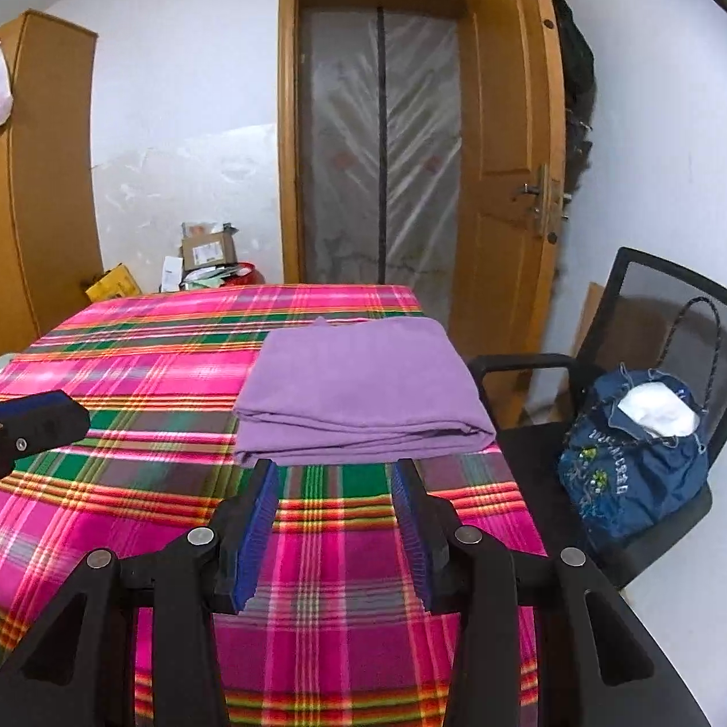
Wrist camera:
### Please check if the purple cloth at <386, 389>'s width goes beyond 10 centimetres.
Yes

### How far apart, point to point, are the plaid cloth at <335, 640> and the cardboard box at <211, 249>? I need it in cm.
About 145.2 centimetres

